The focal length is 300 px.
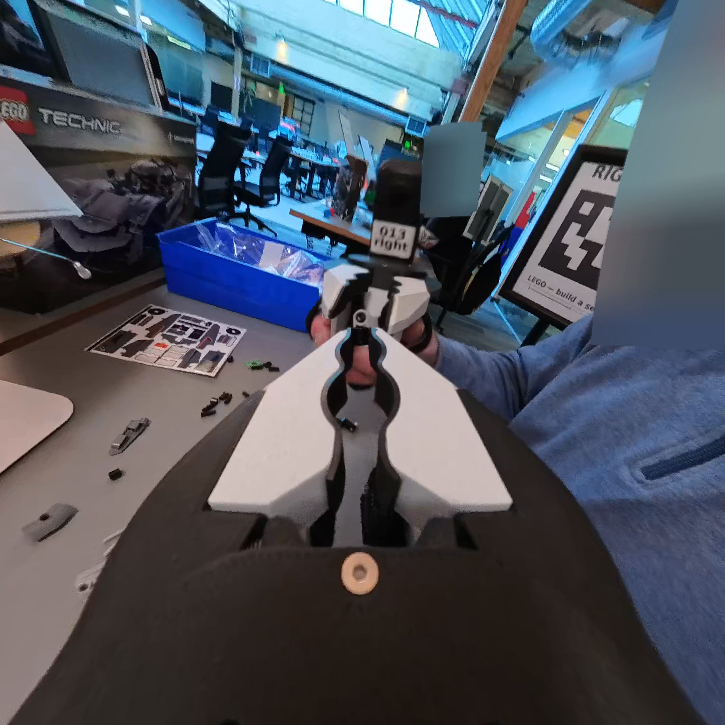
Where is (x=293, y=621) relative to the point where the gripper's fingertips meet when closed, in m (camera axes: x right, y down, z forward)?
(-0.010, 0.053, -0.108)

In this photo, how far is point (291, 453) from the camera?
7.4 cm

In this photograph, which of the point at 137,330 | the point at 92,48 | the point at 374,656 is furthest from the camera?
the point at 92,48

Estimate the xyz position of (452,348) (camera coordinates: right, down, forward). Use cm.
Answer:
(11.0, -1.7, 37.3)

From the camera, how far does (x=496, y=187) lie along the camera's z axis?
1594mm

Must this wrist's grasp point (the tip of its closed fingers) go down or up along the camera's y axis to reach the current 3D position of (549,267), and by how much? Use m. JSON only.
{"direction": "up", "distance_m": 0.186}

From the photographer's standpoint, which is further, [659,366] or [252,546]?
[659,366]

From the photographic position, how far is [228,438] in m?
0.078

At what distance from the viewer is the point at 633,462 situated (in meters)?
0.242

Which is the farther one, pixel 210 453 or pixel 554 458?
pixel 554 458

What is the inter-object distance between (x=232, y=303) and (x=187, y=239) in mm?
160

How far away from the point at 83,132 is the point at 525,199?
17.500ft

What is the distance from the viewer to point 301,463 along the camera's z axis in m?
0.072

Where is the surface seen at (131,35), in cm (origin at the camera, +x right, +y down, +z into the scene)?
(-48.1, -68.2, 63.5)

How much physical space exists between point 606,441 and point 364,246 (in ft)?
5.501

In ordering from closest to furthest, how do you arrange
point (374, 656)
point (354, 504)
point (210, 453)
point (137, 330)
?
point (374, 656), point (210, 453), point (354, 504), point (137, 330)

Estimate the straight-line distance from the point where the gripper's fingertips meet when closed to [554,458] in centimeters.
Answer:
25.9

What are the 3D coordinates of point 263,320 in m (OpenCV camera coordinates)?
(-0.190, -0.080, 0.584)

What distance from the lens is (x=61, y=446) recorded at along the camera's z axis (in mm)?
287

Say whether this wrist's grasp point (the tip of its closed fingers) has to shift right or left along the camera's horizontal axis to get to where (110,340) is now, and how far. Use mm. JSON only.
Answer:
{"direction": "left", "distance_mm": 348}

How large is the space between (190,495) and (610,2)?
15.841 feet

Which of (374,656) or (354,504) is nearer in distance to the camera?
(374,656)

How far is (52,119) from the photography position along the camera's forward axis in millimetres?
355

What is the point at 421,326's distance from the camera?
0.926 feet

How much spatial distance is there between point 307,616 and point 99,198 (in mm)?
614

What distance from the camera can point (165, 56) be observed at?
16.365ft

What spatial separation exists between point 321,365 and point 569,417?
30.4cm
